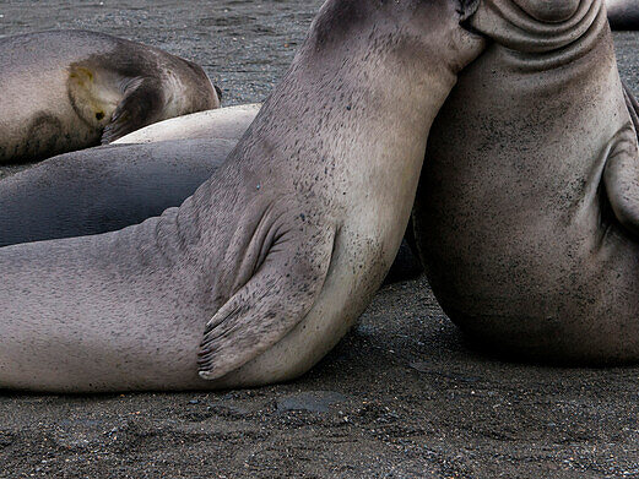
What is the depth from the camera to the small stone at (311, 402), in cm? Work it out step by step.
Opposite edges: (277, 402), (346, 401)
Actual size across the line of sight ≈ 17.0 cm
Size in pixels = √((346 − 277)² + (402 − 401)²) = 69 px
Focal length ≈ 1290 px
Distance = focal length × actual size / size in pixels = 1290 × 17.0 / 69 = 317.8 cm
